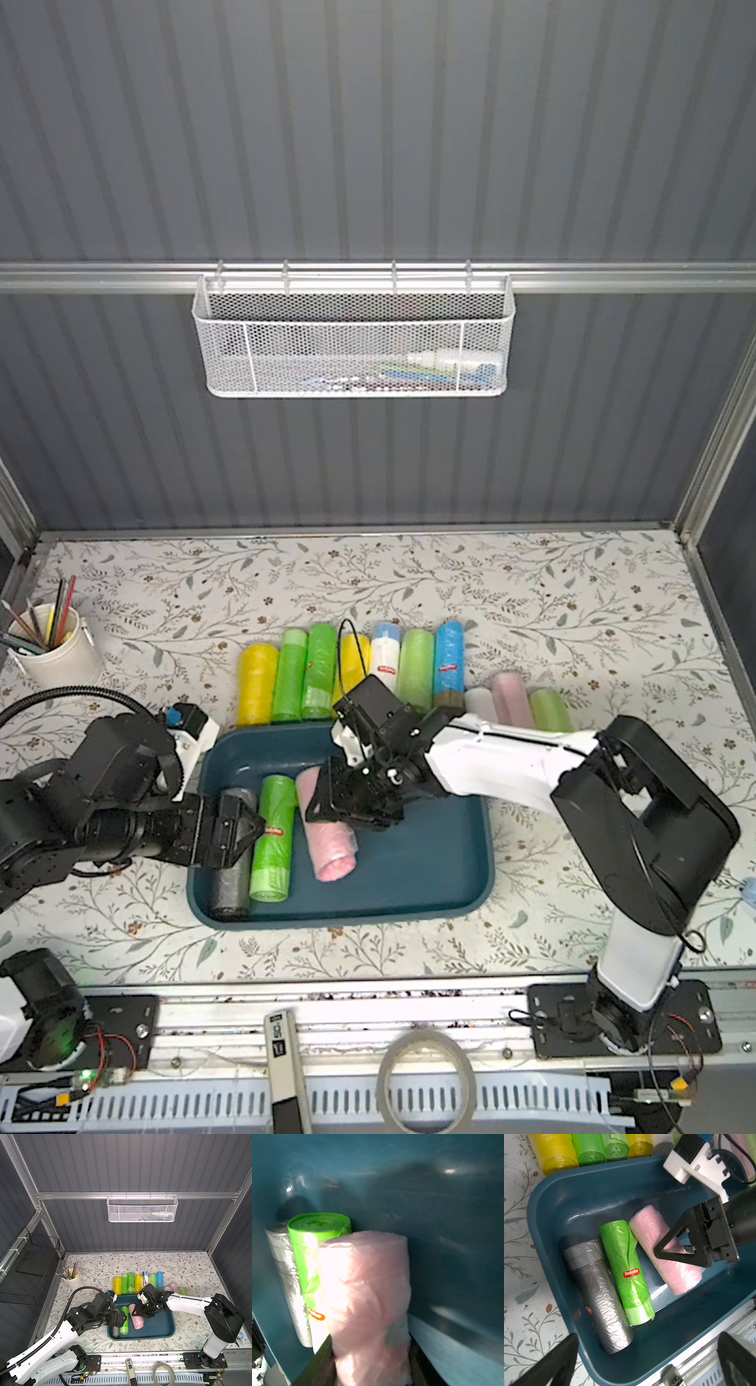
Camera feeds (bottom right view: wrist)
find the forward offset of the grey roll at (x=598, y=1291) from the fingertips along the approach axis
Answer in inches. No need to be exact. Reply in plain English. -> The gripper's remaining advance to be level with the grey roll at (x=598, y=1291) is 3 in.
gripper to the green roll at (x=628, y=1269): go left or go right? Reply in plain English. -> To reach the green roll at (x=628, y=1269), the hand has to go left.
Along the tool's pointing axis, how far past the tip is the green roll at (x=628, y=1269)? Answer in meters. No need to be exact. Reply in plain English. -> The fingertips would draw even with the green roll at (x=628, y=1269) after a forward move of 0.11 m.
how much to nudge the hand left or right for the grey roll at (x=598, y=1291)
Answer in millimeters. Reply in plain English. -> The left-right offset of the grey roll at (x=598, y=1291) with respect to the end effector is 64 mm left.
